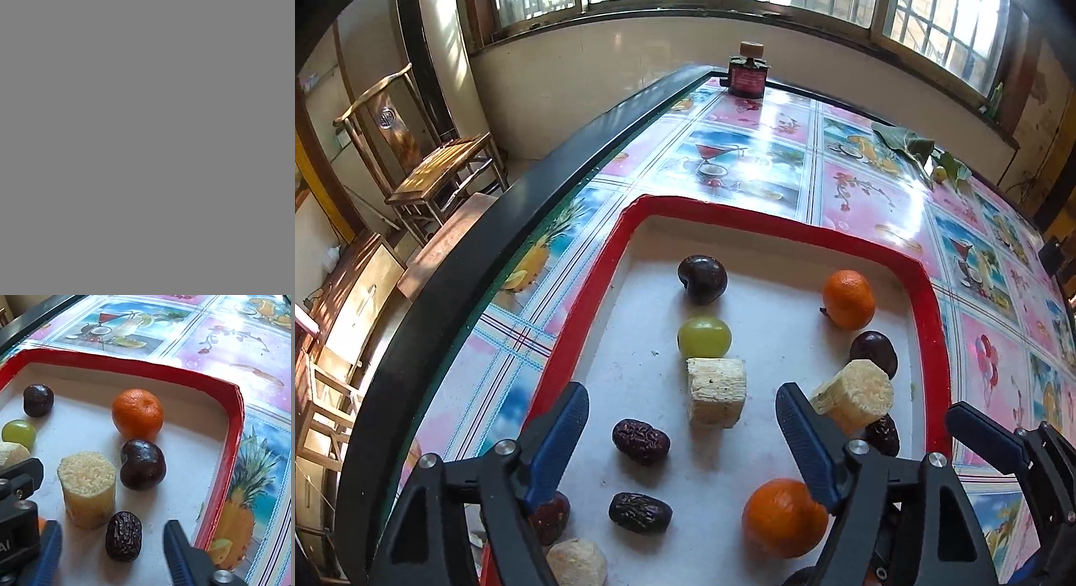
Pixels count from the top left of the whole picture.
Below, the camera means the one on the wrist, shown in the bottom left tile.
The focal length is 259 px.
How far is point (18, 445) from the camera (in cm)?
15.8
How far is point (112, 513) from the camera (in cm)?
14.4
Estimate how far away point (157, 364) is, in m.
0.172
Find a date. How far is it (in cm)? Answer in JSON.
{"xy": [122, 537], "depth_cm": 12.6}
